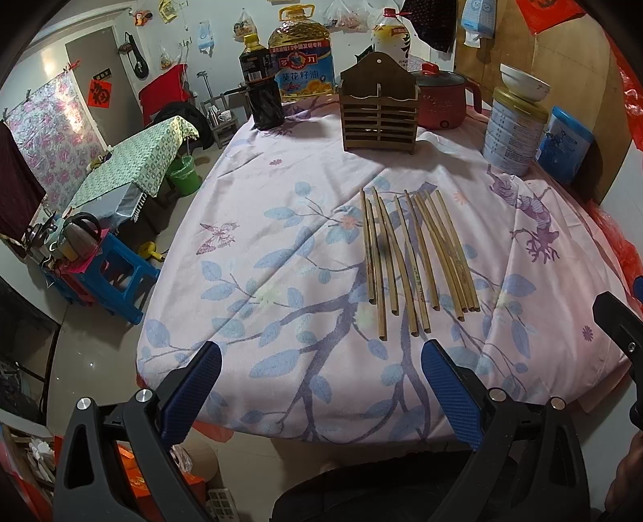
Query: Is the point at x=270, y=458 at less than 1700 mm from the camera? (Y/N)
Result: Y
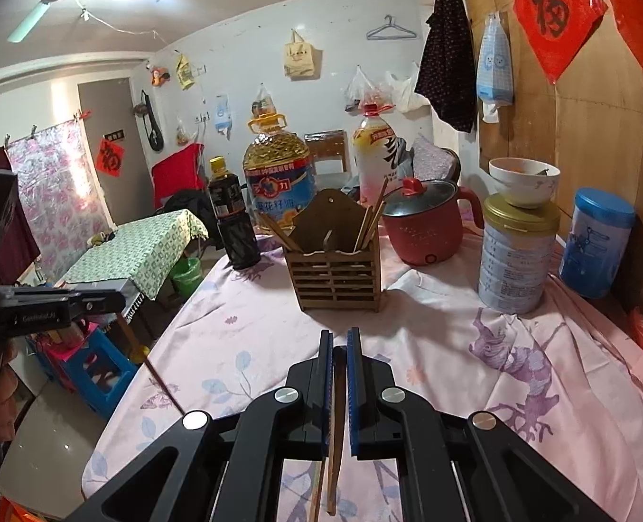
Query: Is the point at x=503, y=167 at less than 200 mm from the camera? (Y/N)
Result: N
